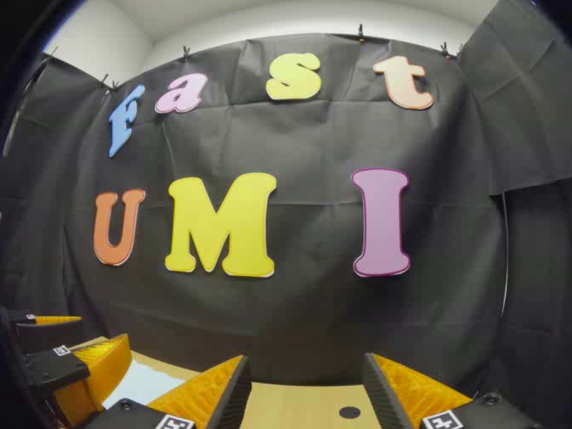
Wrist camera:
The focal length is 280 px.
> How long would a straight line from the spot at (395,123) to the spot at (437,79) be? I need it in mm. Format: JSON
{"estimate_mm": 349}
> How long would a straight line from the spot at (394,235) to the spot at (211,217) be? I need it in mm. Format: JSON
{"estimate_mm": 542}
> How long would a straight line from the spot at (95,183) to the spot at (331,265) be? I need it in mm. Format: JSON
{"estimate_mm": 1066}
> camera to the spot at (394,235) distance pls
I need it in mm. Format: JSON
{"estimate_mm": 728}
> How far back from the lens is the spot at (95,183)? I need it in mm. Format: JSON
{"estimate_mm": 1018}
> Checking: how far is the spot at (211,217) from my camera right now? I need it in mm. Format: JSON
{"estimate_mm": 832}
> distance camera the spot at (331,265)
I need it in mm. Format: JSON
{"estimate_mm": 745}
